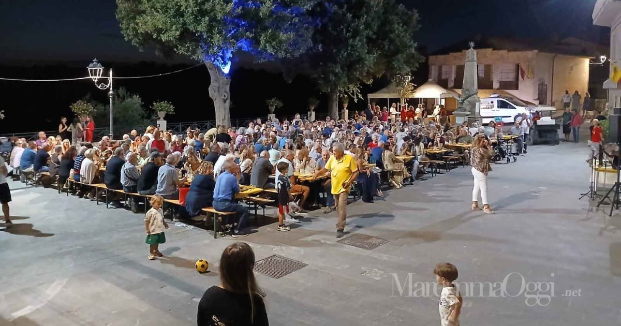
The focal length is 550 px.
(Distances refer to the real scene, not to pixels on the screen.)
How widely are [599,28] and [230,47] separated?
40882 mm

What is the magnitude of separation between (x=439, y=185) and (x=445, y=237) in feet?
16.1

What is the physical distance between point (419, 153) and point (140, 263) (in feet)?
29.7

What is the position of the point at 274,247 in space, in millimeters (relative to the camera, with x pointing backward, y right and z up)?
(-8164, -538, -1266)

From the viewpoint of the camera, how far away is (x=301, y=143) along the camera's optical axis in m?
12.9

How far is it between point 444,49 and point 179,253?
4225 cm

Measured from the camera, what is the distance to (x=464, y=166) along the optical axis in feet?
55.0

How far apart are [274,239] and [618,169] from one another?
6426mm

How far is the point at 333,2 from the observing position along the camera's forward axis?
87.1 ft

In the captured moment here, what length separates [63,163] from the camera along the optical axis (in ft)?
41.0

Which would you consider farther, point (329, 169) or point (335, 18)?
point (335, 18)

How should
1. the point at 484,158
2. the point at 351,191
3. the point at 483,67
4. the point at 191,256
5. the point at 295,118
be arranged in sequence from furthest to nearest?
the point at 483,67, the point at 295,118, the point at 351,191, the point at 484,158, the point at 191,256

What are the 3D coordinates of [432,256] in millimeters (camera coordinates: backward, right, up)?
(-7633, 1705, -1307)

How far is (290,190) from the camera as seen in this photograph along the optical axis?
32.6 ft

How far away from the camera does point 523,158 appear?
18.2 m

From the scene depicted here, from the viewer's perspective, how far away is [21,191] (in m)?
12.9

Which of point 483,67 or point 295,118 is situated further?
point 483,67

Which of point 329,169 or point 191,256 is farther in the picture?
point 329,169

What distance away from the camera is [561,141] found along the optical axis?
22.8 metres

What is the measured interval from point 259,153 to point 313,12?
14.6 metres

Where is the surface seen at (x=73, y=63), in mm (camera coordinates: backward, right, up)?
(-40656, -17685, 7387)

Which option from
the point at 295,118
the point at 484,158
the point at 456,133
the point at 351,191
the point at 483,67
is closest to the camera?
the point at 484,158

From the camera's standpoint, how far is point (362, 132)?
1647 centimetres
